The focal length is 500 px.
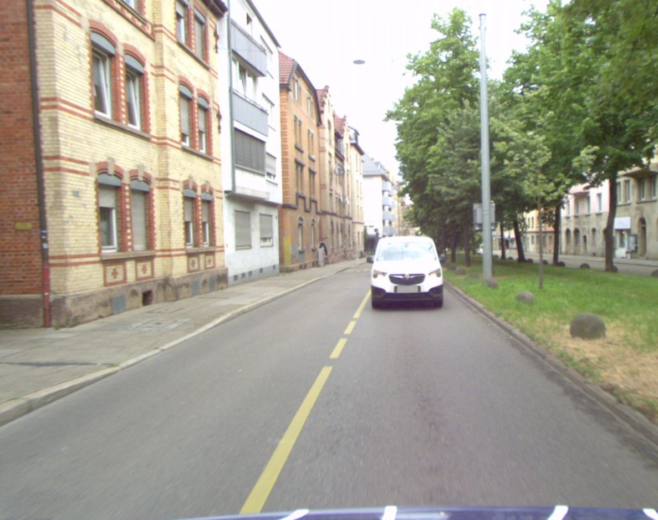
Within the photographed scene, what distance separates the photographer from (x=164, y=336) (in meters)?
10.5

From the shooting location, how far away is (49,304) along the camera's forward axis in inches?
427

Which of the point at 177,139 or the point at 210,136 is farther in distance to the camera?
the point at 210,136

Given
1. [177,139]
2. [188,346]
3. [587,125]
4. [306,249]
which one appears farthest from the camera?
[306,249]

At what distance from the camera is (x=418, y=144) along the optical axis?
2628cm

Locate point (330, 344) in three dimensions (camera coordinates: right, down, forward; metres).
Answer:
(0.10, 1.45, 8.76)

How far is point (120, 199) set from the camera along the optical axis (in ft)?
42.1

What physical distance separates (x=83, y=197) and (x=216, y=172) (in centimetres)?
730

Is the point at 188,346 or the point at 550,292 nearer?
the point at 188,346

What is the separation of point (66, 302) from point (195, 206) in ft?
21.6

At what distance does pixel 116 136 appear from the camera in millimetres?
12698

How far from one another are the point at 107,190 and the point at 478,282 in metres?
11.0

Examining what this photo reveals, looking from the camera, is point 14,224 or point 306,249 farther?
point 306,249

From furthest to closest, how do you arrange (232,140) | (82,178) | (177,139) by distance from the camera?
(232,140)
(177,139)
(82,178)

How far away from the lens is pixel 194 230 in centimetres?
1690

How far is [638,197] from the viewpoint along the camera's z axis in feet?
121

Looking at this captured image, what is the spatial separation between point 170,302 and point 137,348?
18.0 feet

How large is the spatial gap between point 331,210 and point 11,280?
3504 centimetres

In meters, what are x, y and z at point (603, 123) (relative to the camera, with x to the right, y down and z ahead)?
(11.34, -5.60, 19.32)

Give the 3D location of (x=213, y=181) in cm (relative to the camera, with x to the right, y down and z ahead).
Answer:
(-385, -276, 1818)

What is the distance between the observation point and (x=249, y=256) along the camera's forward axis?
22162mm

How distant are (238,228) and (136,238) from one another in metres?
6.96

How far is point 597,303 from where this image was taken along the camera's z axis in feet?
32.3
